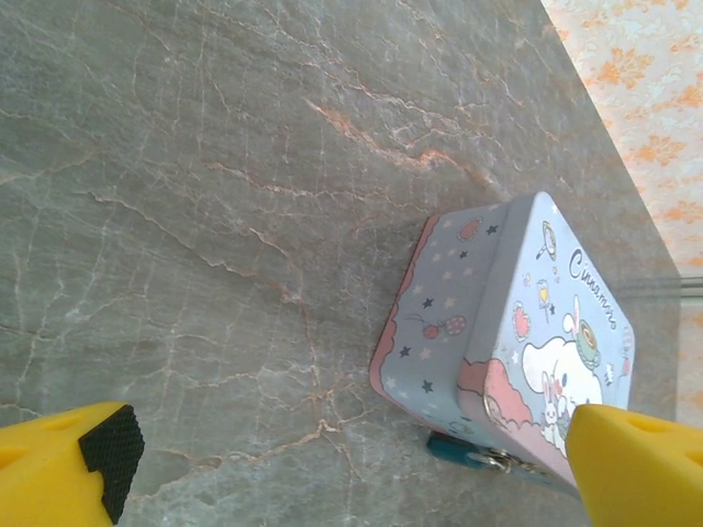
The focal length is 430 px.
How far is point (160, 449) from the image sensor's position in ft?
0.545

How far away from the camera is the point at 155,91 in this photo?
175mm

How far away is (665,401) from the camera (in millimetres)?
618

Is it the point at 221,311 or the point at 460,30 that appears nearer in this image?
the point at 221,311

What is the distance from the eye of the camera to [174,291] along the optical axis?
17.4cm

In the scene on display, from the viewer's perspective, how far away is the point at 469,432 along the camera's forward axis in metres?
0.229

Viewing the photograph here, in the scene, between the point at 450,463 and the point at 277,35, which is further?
the point at 450,463

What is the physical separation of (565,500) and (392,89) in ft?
1.261

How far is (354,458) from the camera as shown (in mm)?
230

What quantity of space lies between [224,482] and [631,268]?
1.893 feet

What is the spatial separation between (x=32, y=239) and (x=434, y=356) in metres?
0.173

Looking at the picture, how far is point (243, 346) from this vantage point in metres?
0.192

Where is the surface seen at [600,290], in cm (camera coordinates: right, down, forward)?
(16.4, 1.7, 27.7)

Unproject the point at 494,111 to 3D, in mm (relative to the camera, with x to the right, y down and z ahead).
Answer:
(124, -127, 357)

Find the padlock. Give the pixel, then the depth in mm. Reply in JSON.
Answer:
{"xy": [464, 450], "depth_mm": 253}

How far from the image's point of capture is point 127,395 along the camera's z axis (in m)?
0.160

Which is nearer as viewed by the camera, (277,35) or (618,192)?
(277,35)

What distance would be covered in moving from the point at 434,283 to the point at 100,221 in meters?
0.167
